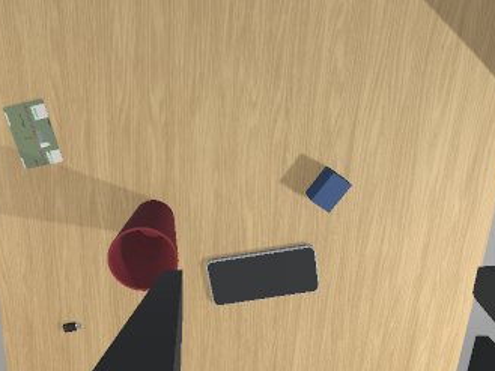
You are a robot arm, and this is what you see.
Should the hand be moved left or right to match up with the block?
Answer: right
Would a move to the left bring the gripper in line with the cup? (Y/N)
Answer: Y
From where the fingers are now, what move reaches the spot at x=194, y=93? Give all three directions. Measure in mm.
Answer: 40 left, 4 up, 405 forward
